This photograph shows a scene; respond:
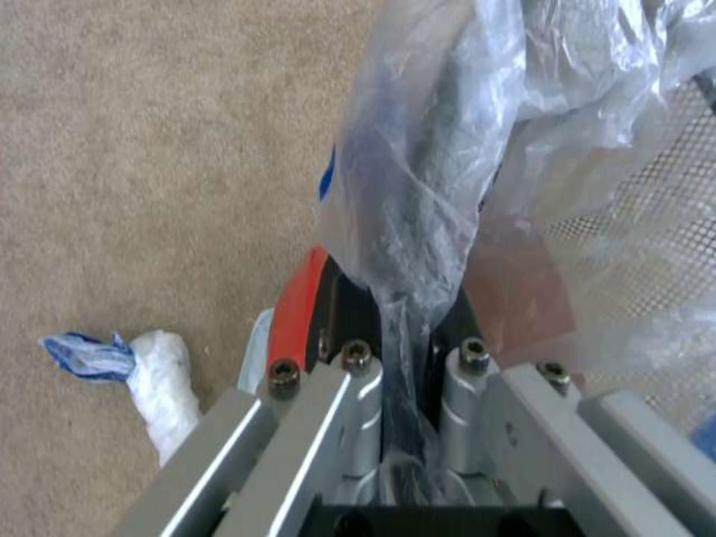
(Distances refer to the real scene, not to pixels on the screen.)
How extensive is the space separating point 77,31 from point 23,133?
0.106m

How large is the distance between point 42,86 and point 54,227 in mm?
122

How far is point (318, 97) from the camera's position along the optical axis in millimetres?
485

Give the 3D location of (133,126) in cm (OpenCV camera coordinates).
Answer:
(-25.9, -12.3, 42.1)

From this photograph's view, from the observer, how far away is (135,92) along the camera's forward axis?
0.426 metres

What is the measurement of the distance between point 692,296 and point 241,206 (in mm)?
408

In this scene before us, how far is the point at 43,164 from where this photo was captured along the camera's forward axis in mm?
392

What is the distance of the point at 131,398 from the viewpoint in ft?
1.264

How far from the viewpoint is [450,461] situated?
98mm

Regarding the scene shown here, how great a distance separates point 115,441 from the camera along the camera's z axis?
37.7 cm

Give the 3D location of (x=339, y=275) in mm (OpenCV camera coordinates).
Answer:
(-5, 2, 114)

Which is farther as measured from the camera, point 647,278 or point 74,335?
point 74,335

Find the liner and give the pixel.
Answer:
(417, 186)

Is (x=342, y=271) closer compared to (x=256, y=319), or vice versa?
(x=342, y=271)

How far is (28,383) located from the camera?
1.193ft

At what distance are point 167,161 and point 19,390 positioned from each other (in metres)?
0.227

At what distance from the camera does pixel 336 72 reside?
1.628 ft
